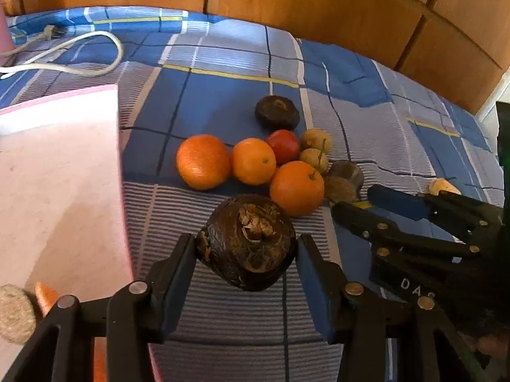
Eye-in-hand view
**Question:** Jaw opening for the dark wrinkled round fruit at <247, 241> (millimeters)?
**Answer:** It measures about 44 mm.

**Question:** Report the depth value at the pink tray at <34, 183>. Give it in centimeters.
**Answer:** Looks like 14.8 cm.

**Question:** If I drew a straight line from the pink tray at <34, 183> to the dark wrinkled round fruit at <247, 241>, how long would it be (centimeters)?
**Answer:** About 17.4 cm, straight-line.

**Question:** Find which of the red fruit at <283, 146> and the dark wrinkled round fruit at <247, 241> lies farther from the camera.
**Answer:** Looks like the red fruit.

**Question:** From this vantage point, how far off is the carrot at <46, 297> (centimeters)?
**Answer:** The camera is 9.0 cm from the carrot at <46, 297>.

